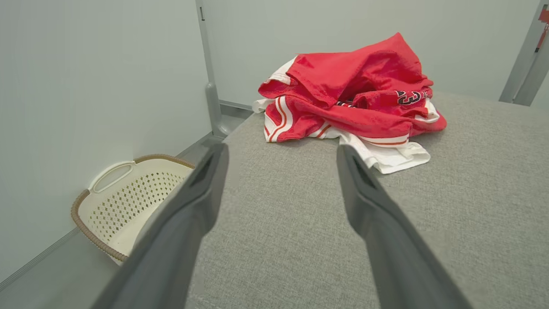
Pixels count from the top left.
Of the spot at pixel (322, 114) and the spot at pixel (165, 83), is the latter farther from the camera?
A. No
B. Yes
B
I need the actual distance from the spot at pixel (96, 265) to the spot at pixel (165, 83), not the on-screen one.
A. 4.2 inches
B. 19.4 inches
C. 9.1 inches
B
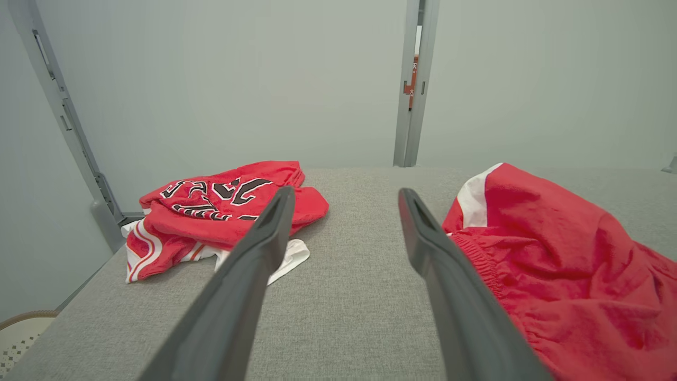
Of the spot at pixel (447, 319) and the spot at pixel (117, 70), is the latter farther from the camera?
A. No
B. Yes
B
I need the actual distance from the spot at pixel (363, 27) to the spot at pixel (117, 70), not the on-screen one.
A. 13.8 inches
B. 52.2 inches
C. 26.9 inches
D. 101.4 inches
C
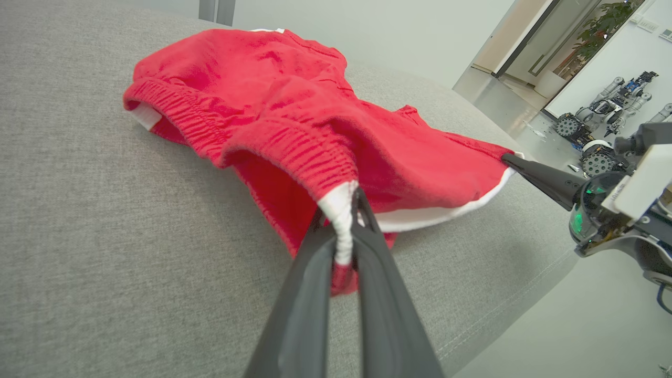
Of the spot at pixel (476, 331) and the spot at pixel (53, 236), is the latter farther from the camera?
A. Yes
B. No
B
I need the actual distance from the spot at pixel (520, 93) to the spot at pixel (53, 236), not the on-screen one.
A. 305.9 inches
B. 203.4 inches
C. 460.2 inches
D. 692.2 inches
B
